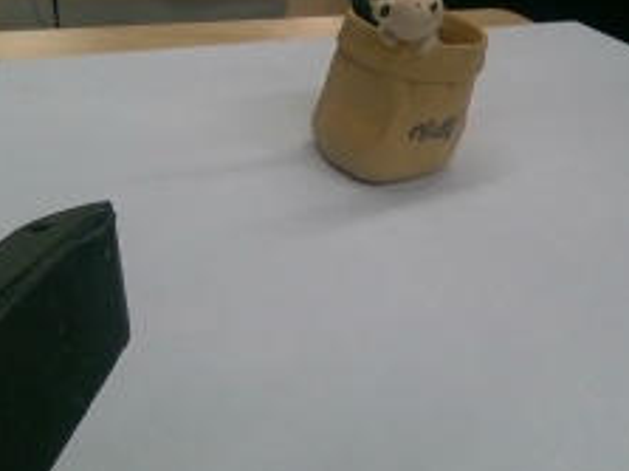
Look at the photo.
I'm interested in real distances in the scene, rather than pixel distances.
measured distance the spot at (x=627, y=136) to the spot at (x=610, y=108): 4.8cm
closest between the spot at (x=193, y=334) and the spot at (x=249, y=128): the spot at (x=193, y=334)
camera-to-spot at (x=627, y=136) distance: 43.0cm
depth to the spot at (x=610, y=108): 46.9cm
